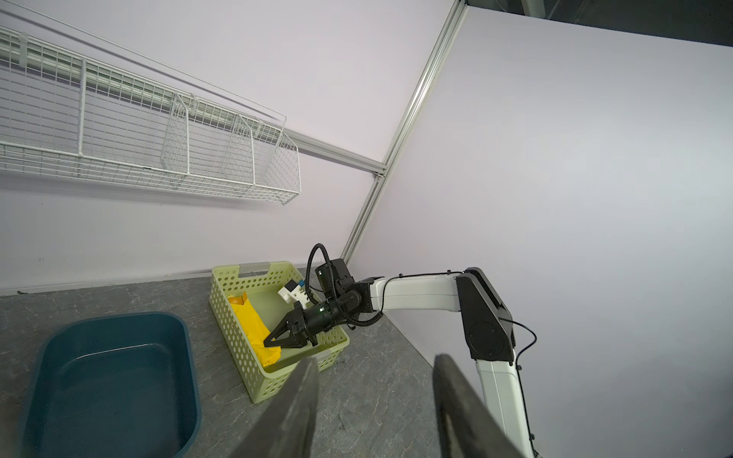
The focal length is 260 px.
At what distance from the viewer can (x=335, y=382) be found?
0.577m

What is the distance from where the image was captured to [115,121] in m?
0.441

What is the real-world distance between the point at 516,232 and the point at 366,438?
590 millimetres

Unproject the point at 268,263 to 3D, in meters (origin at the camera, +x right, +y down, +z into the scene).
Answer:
(-0.271, 0.094, 0.686)

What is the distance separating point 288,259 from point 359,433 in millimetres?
538

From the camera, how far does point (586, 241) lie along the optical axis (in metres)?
0.620

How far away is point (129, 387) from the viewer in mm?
404

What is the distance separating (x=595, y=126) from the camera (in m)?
0.621

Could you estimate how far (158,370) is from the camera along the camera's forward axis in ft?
1.439

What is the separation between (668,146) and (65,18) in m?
1.086

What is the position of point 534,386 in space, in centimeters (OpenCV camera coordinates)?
(42.3, 39.0, 66.4)

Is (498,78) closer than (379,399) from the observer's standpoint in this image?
No

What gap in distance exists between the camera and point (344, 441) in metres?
0.481

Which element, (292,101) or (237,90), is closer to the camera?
(237,90)

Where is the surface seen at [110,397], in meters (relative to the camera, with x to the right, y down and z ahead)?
(-0.388, 0.240, 0.383)

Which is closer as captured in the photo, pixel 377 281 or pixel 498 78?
pixel 377 281

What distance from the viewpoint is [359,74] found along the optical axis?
2.376 feet

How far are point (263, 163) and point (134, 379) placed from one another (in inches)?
18.21

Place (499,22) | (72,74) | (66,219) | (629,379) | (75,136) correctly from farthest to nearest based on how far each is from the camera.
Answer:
(499,22) > (629,379) > (66,219) > (75,136) > (72,74)

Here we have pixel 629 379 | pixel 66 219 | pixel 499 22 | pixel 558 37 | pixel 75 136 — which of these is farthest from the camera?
pixel 499 22

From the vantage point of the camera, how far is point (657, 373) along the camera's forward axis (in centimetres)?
53.7

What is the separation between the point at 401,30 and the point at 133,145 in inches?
27.87

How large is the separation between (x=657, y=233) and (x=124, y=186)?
109.8cm
